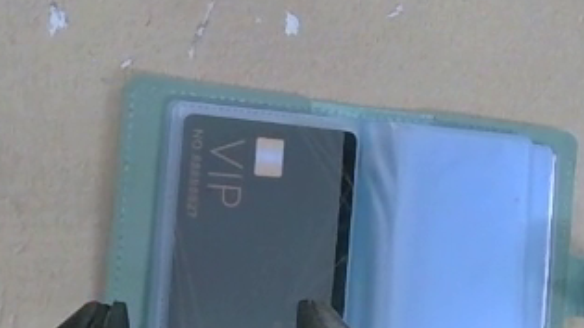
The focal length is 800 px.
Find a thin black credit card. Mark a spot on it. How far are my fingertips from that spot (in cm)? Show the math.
Where the fingertips would meet: at (209, 320), depth ≈ 14.8 cm
Thin black credit card: at (264, 206), depth ≈ 23.0 cm
Forward = object depth − fingertip depth = 23.0 − 14.8 = 8.2 cm
Right of the fingertips ≈ 1.1 cm
Down from the fingertips ≈ -1.9 cm
Distance = √(forward² + right² + down²) = √(8.2² + 1.1² + (-1.9)²) = 8.5 cm
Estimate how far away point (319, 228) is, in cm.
23.6
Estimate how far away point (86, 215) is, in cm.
22.5
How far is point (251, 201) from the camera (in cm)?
22.9
